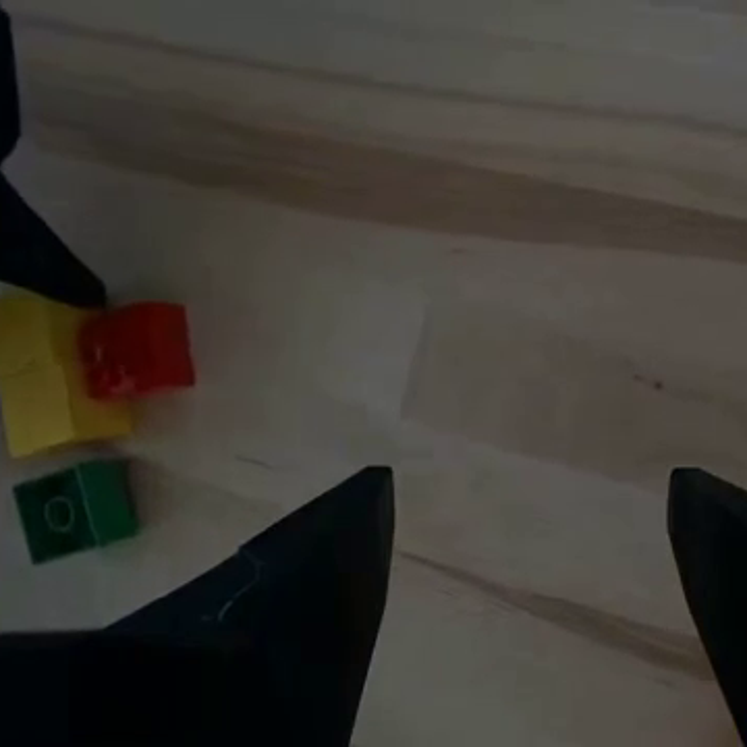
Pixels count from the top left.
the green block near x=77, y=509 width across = 39 mm
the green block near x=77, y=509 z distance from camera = 251 mm
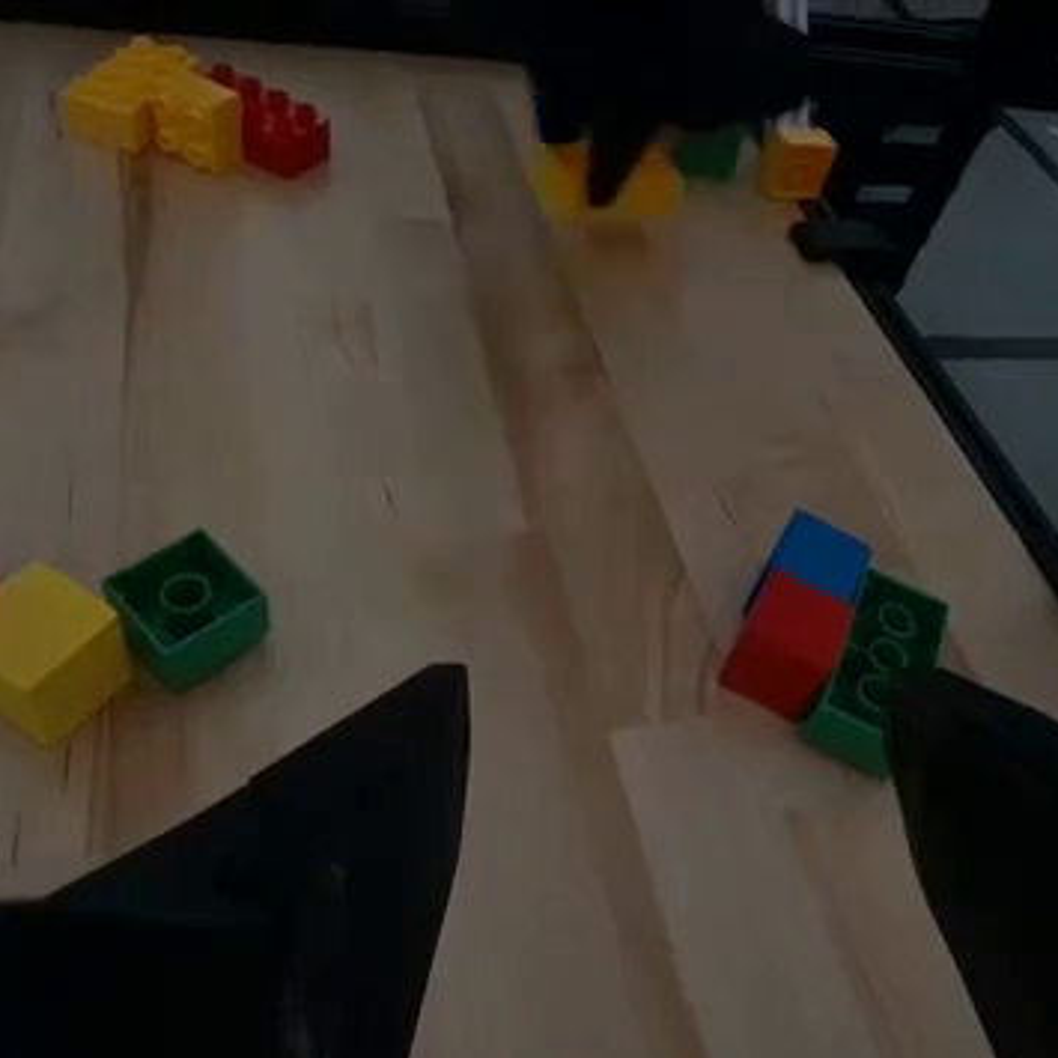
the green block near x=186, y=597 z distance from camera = 277 mm
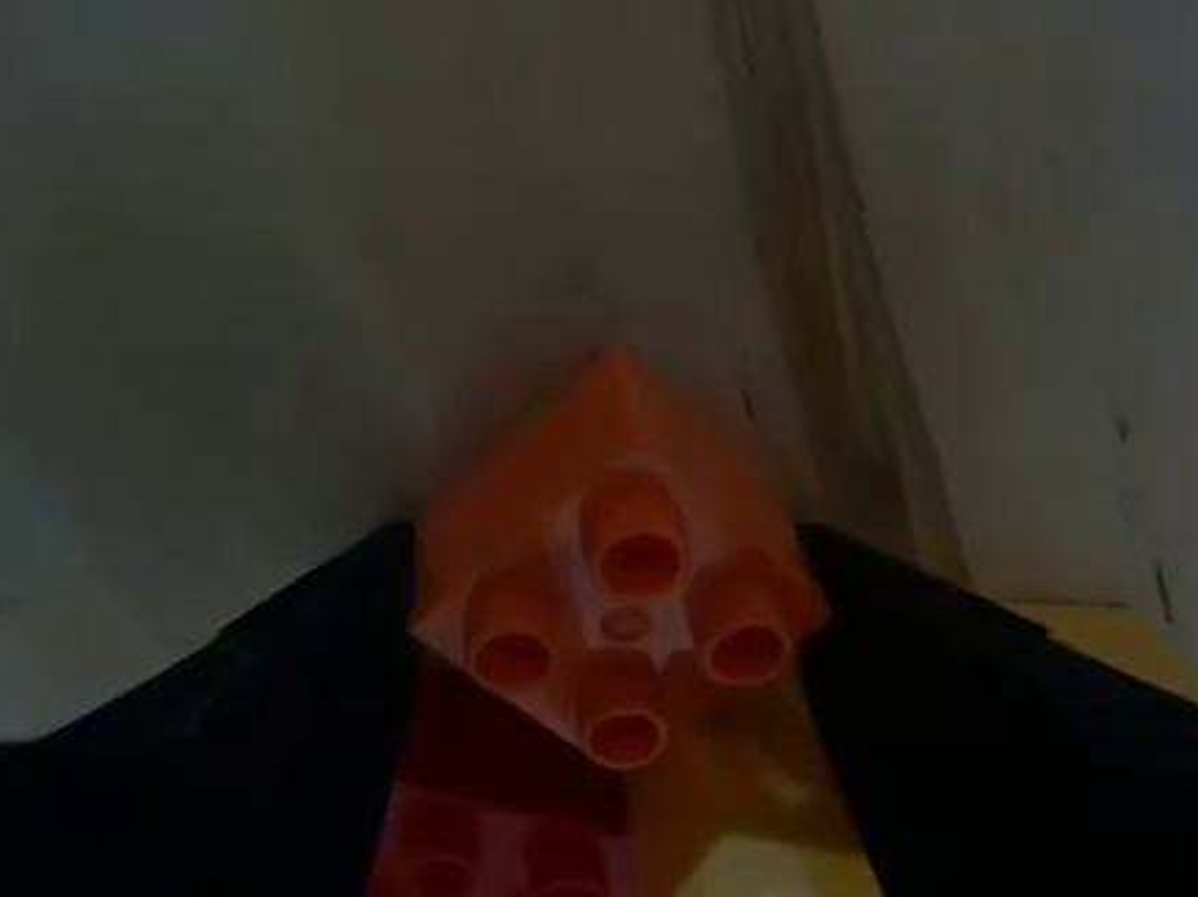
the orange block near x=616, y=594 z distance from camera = 80 mm
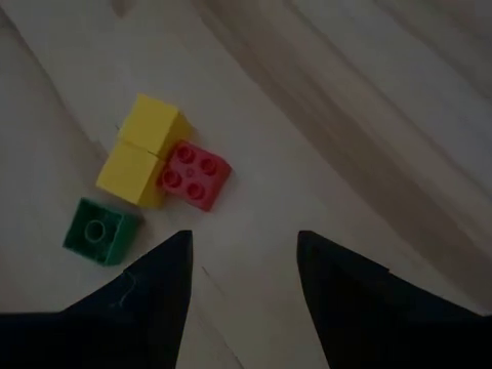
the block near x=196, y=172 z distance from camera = 194 mm
